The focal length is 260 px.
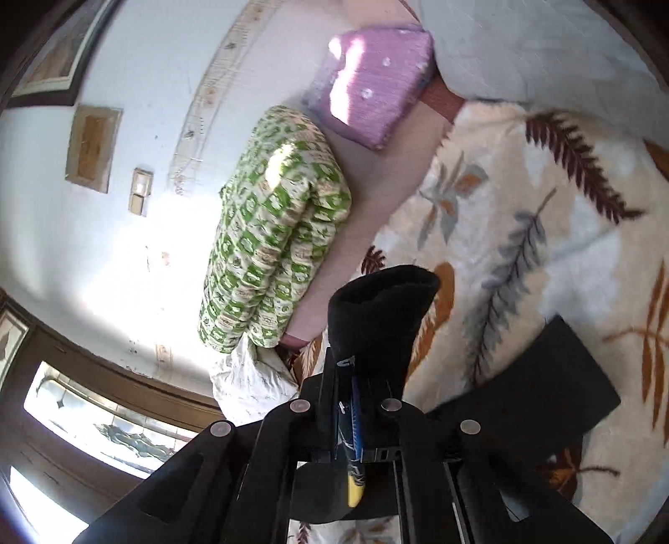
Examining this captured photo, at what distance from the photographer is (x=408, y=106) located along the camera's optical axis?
355 mm

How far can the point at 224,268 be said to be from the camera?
0.444 m

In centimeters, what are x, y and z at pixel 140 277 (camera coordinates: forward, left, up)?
(83.8, 84.1, 4.2)

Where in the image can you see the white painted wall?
[138,260]

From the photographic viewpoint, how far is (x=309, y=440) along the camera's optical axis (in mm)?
69

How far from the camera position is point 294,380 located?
2.134ft

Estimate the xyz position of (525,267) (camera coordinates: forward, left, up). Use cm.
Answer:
(20.6, -18.2, 2.0)

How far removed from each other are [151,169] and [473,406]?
3.249 ft

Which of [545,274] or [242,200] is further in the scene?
[242,200]

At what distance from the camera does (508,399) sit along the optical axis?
0.174m

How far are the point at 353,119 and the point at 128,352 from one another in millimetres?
1590

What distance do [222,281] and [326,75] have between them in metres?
0.556

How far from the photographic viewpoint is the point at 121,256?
0.765 m

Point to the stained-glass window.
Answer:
(104, 426)

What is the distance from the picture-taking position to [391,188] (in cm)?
45.3

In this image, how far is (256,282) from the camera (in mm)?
449

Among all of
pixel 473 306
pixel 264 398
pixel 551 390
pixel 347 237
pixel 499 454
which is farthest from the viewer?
pixel 264 398

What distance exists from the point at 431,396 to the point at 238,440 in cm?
26.1

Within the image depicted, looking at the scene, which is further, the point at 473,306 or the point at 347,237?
the point at 347,237
